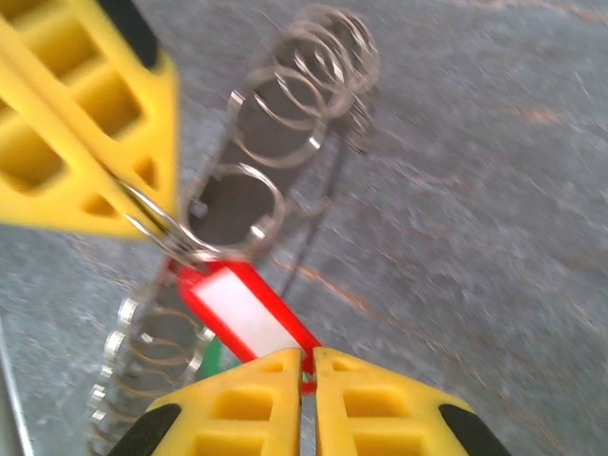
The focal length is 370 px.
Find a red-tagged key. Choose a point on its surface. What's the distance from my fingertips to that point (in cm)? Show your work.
Where the fingertips would meet: at (309, 364), depth ≈ 9.3 cm
Red-tagged key: at (235, 303), depth ≈ 9.1 cm
Ahead = object depth - fingertip depth = 9.1 - 9.3 = -0.2 cm
Right of the fingertips ≈ -1.8 cm
Down from the fingertips ≈ -1.6 cm
Straight-line distance = √(ahead² + right² + down²) = √((-0.2)² + (-1.8)² + (-1.6)²) = 2.4 cm
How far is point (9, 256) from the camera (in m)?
0.26
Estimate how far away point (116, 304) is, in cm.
23.0
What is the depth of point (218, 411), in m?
0.07
